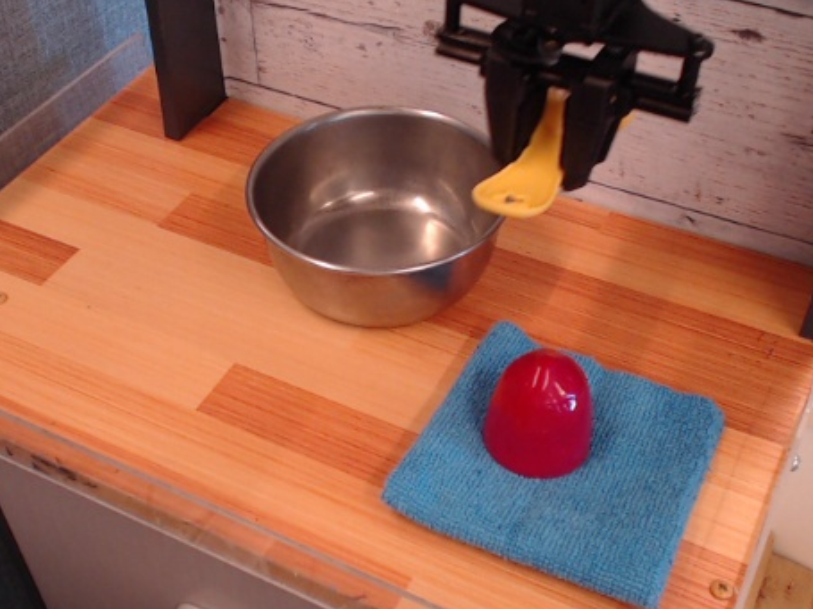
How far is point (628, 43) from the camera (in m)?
0.37
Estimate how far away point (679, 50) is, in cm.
36.9
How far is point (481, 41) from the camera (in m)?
0.41
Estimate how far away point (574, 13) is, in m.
0.37
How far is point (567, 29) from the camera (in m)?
0.38
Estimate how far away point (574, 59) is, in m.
0.40
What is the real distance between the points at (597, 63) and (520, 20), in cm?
3.4
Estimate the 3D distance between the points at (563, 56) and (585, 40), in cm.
2.3
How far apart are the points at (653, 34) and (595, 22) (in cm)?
2.1
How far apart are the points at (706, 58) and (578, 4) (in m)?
0.05
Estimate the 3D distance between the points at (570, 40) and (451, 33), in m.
0.05
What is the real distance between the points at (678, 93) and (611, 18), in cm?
3.5
